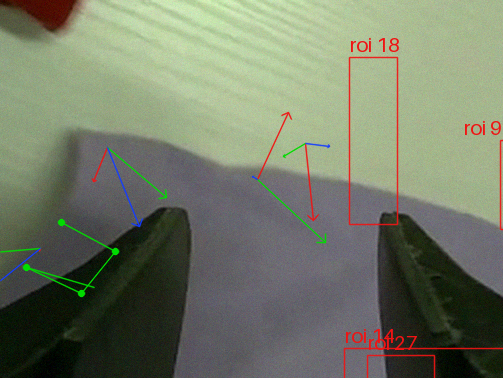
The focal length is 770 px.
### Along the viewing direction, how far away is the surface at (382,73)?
24 centimetres

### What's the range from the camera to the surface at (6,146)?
21 centimetres

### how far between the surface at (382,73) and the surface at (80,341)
17 centimetres

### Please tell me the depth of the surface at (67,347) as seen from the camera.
9 centimetres

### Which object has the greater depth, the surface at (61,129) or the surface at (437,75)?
the surface at (437,75)

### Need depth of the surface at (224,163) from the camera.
23 centimetres

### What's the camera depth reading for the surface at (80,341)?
9 centimetres

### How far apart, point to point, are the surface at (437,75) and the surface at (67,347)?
19 centimetres

